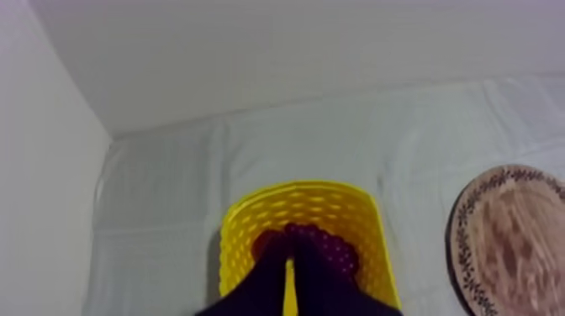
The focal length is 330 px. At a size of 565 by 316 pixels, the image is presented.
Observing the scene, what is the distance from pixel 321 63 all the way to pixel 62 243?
560 millimetres

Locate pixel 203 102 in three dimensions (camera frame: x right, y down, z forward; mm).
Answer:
(-155, -115, 627)

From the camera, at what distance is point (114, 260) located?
49.7cm

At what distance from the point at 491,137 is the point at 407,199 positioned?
234 millimetres

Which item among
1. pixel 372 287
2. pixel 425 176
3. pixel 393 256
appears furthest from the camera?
pixel 425 176

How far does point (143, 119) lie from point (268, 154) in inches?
11.25

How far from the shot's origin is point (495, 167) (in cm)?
49.1

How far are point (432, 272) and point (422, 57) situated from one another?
0.418 metres

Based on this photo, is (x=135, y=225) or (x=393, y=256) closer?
(x=393, y=256)

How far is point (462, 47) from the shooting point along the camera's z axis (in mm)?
577

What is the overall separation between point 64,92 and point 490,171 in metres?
0.775

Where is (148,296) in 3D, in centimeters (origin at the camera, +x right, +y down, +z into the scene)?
(-21.3, 21.6, 45.4)

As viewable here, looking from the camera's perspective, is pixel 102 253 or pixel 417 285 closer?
pixel 417 285

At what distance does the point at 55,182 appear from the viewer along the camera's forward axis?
442 mm

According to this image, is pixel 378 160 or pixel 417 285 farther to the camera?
pixel 378 160

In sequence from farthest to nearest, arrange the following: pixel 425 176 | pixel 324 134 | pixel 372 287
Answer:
pixel 324 134
pixel 425 176
pixel 372 287

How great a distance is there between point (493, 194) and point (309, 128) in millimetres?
355

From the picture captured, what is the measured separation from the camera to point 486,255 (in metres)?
0.404

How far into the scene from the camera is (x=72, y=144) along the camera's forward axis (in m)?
0.503

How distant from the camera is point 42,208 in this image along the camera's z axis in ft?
1.295

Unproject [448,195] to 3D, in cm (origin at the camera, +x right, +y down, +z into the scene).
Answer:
(27.1, 5.6, 48.0)

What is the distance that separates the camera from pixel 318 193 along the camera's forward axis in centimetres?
42.6

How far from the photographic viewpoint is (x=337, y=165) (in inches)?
21.45
